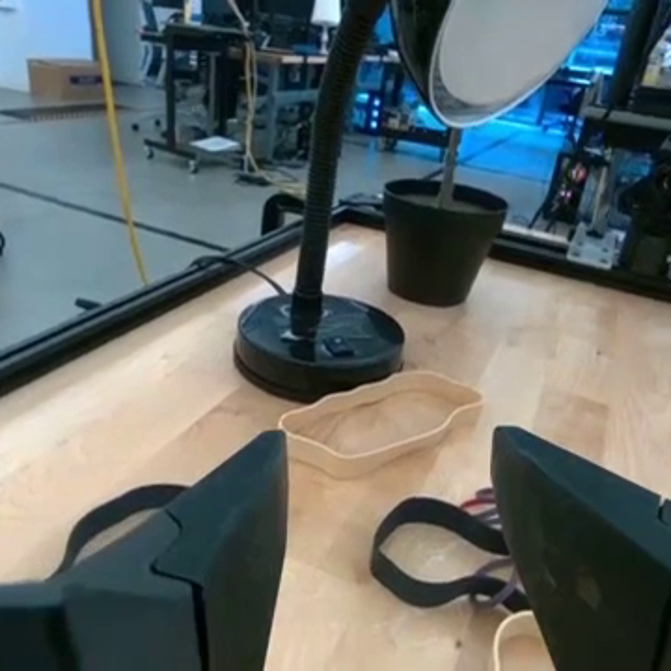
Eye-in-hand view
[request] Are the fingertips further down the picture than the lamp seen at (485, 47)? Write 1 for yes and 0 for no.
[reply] 1
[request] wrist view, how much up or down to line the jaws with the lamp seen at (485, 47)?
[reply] 8.9 cm up
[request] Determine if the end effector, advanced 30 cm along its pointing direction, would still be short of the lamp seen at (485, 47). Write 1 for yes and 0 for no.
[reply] 0
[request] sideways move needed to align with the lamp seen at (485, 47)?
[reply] 6.1 cm to the right
